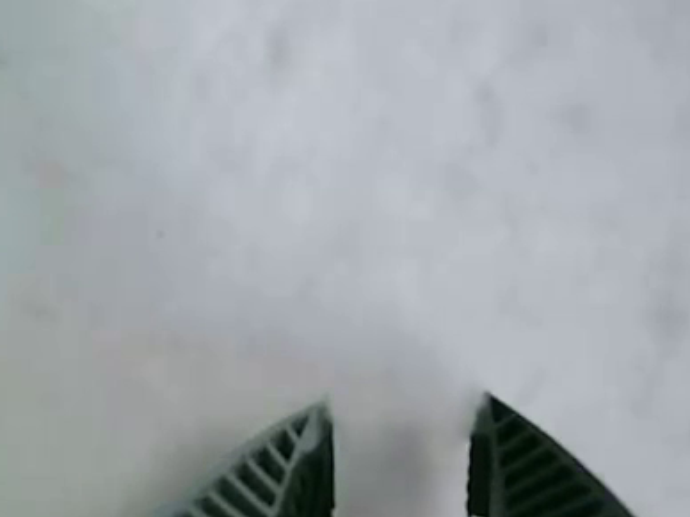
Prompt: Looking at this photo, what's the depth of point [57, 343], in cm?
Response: 14.7cm

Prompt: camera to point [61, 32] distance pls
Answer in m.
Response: 0.158m

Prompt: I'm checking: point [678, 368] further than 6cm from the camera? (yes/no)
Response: Yes

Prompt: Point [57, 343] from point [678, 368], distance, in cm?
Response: 10.8cm

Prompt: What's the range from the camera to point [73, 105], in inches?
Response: 6.1in

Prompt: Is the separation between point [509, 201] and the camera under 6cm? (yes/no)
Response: No

